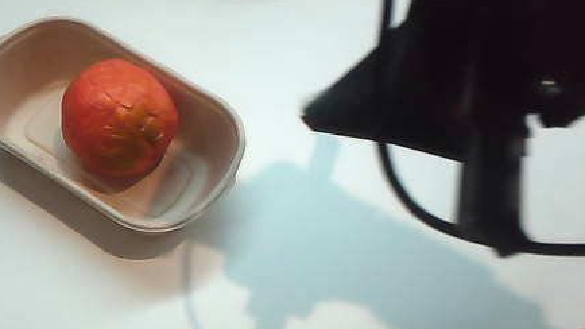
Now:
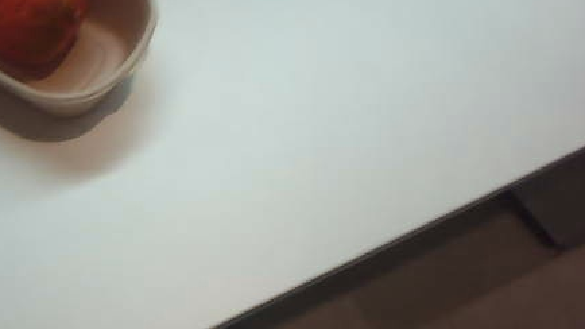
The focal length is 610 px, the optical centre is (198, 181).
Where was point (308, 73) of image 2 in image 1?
[390, 202]
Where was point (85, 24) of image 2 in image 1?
[173, 145]
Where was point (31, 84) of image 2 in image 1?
[118, 202]
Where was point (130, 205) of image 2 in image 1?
out of view
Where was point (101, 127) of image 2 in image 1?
[184, 248]
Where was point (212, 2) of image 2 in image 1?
[297, 125]
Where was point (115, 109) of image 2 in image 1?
[197, 230]
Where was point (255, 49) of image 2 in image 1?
[338, 175]
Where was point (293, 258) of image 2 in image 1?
out of view
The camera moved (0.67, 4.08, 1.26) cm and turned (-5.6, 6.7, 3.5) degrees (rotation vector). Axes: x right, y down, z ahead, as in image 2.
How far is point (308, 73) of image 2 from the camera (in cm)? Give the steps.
In image 1: (390, 202)
Lens distortion: small
With the camera's turn undone = (390, 202) rotated by (5.6, -6.7, -3.5) degrees = (313, 133)
Shift in y = 133 − 73 = 60 px
Pixels from centre = 133 − 181 = -48 px
Depth = (focal length × move down − pixels from centre × move ahead) ÷ shift = (610 × 4.08 − (-48) × 1.26) ÷ 60 = (2488.8 − (-60.48)) ÷ 60 = 2549.28 ÷ 60 = 42.5 cm
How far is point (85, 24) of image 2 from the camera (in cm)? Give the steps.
In image 1: (173, 145)
Lens distortion: small
With the camera's turn undone = (173, 145) rotated by (5.6, -6.7, -3.5) degrees = (96, 88)
Shift in y = 88 − 24 = 64 px
Pixels from centre = 88 − 181 = -93 px
Depth = (focal length × move down − pixels from centre × move ahead) ÷ shift = (610 × 4.08 − (-93) × 1.26) ÷ 64 = (2488.8 − (-117.18)) ÷ 64 = 2605.98 ÷ 64 = 40.7 cm
